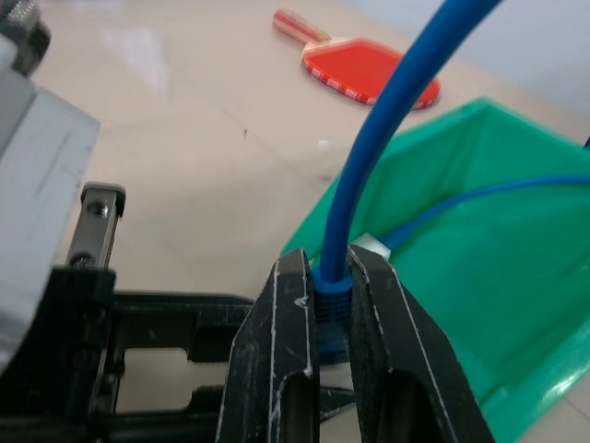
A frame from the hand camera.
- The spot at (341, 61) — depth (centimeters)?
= 42.7
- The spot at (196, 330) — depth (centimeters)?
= 12.1
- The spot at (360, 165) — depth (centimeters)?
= 6.8
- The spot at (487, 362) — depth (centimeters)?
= 17.2
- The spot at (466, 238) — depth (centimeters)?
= 24.0
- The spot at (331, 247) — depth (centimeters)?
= 7.8
